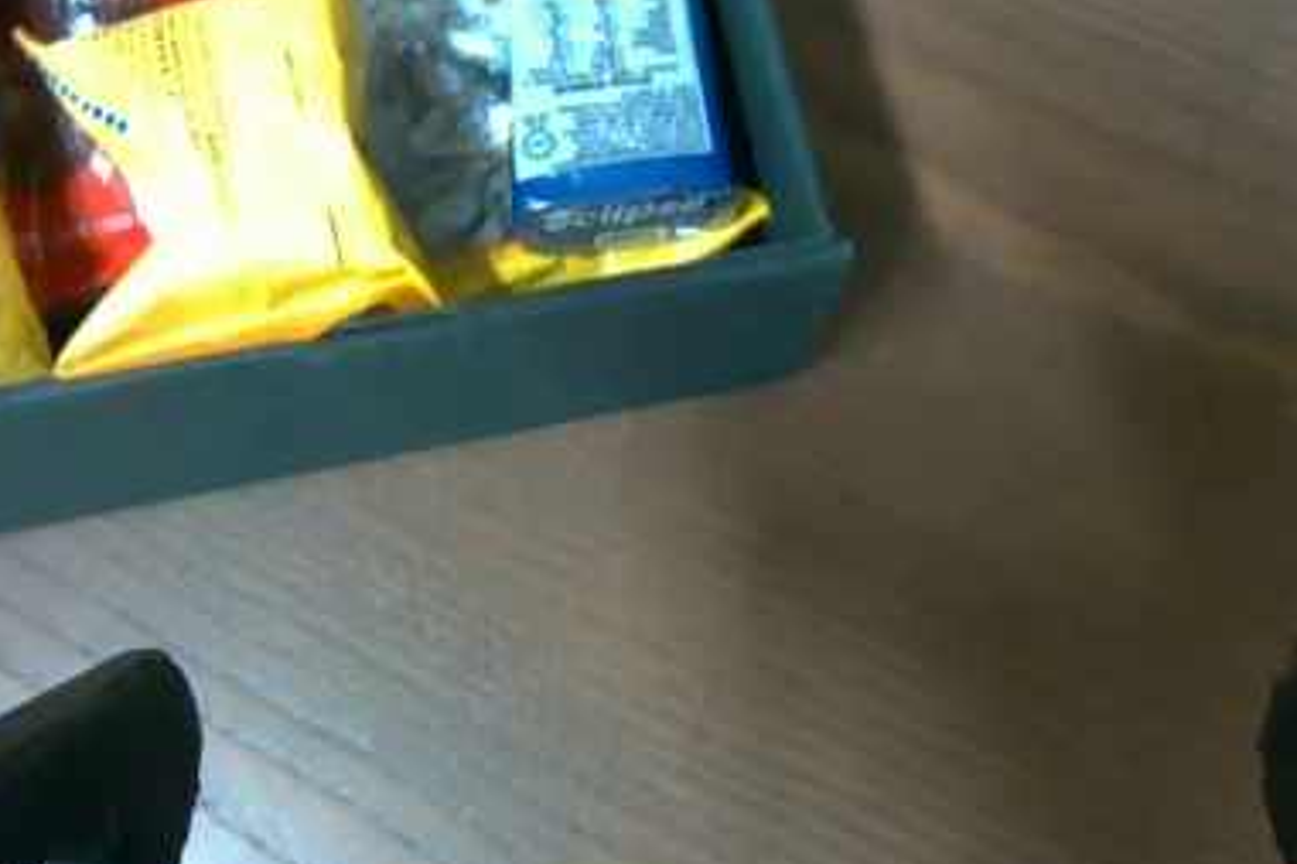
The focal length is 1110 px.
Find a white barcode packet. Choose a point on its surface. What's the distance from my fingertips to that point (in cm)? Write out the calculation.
Where the fingertips would meet: at (717, 730), depth ~ 9.5 cm
White barcode packet: at (619, 155), depth ~ 19.0 cm
Ahead = object depth - fingertip depth = 19.0 - 9.5 = 9.5 cm
Right of the fingertips ~ -1.7 cm
Down from the fingertips ~ -6.3 cm
Distance = sqrt(ahead**2 + right**2 + down**2) = sqrt(9.5**2 + (-1.7)**2 + (-6.3)**2) = 11.5 cm
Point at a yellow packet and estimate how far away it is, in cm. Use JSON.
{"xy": [203, 87], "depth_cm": 17.9}
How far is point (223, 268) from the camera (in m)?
0.177
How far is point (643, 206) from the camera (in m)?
0.192
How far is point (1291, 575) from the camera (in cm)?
24.4
